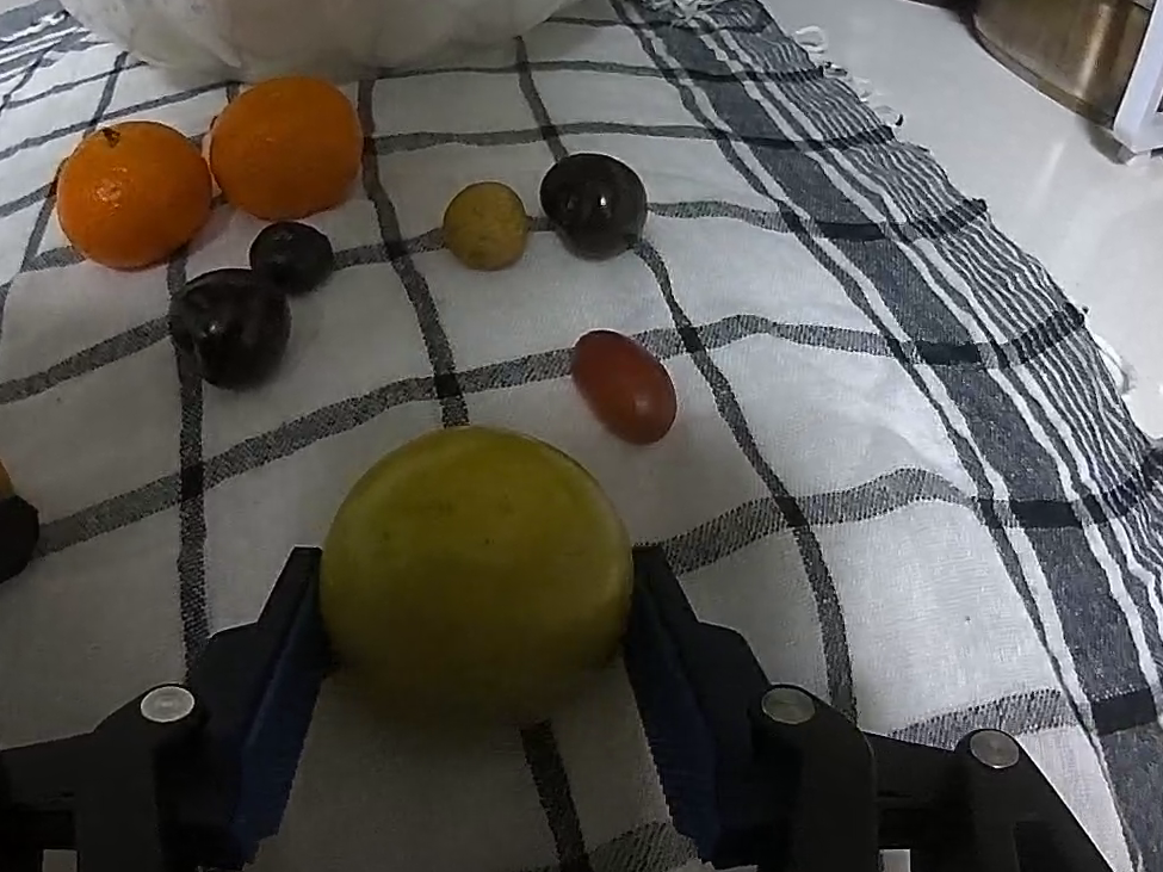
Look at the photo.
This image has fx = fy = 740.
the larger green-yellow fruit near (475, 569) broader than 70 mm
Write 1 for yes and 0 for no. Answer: 0
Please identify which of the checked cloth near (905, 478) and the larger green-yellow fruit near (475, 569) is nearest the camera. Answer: larger green-yellow fruit
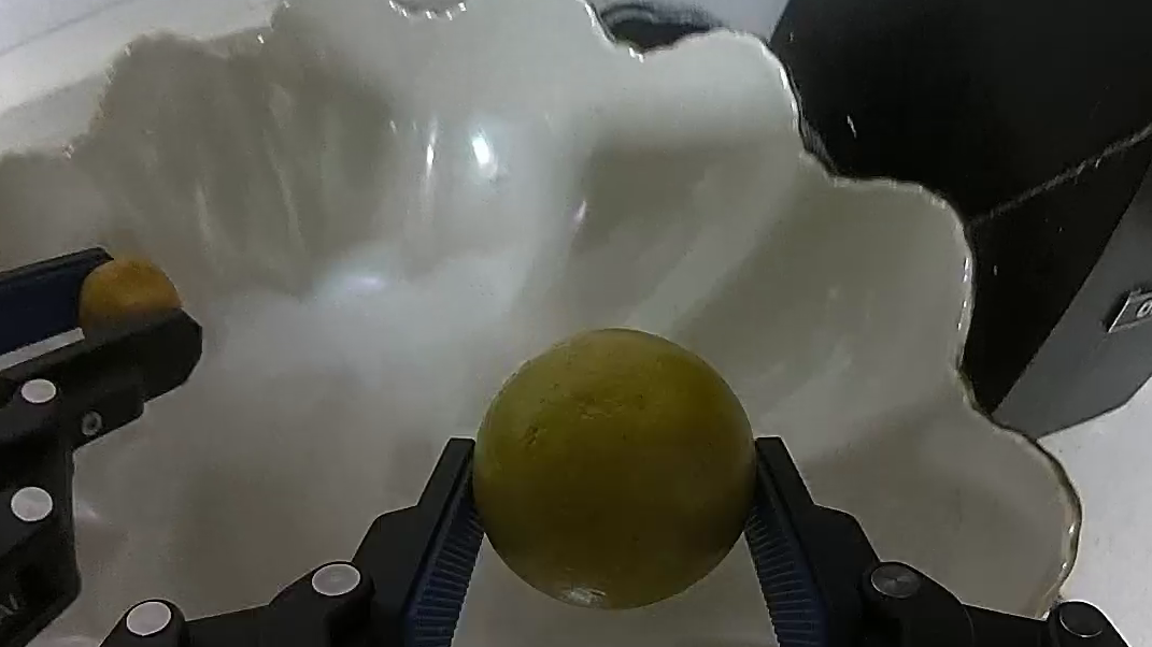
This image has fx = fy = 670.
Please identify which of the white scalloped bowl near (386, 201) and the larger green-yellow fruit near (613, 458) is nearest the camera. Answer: larger green-yellow fruit
